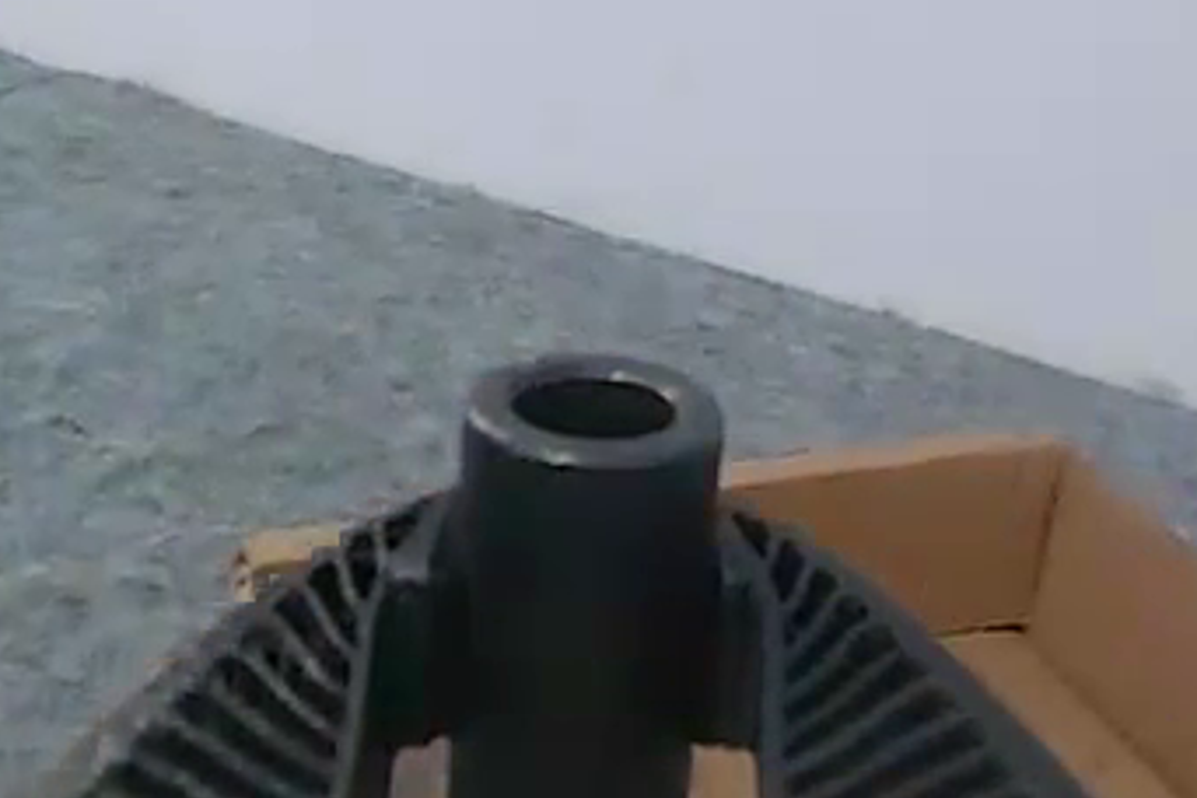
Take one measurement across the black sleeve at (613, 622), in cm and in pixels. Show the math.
Real size ≈ 2.1 cm
Edges: (429, 621), (720, 624)
Size in pixels = √((720 − 429)² + (624 − 621)²) = 291 px
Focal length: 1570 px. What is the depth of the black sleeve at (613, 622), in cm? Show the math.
Depth = focal length × real size / size in pixels = 1570 × 2.1 / 291 = 11.3 cm
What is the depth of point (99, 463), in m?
0.29
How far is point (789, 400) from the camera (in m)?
0.35
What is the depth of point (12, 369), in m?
0.31
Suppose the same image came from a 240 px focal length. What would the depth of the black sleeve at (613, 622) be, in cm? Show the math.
Depth = focal length × real size / size in pixels = 240 × 2.1 / 291 = 1.7 cm
